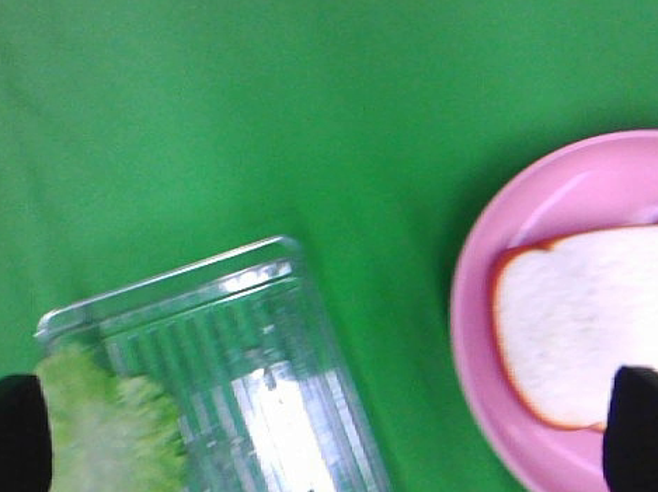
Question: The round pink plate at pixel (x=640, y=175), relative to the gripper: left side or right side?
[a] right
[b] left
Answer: [a]

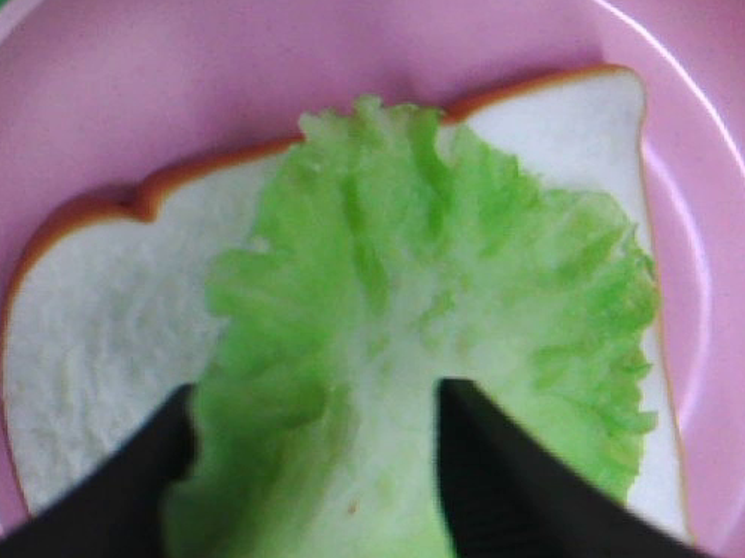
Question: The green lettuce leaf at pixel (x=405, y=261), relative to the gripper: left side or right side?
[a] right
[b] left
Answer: [a]

